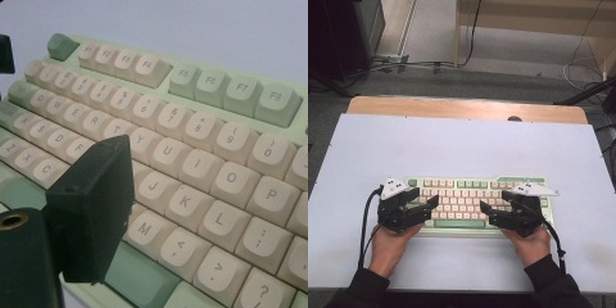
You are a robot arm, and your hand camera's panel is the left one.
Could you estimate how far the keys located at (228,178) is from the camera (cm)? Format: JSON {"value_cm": 13.3}
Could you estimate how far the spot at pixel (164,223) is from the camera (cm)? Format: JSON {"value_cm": 13.6}
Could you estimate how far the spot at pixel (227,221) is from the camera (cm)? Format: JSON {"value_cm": 12.3}
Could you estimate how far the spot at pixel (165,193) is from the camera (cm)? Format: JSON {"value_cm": 14.2}
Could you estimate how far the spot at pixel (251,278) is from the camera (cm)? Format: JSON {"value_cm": 10.8}
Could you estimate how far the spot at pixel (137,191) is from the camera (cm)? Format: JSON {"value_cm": 15.1}
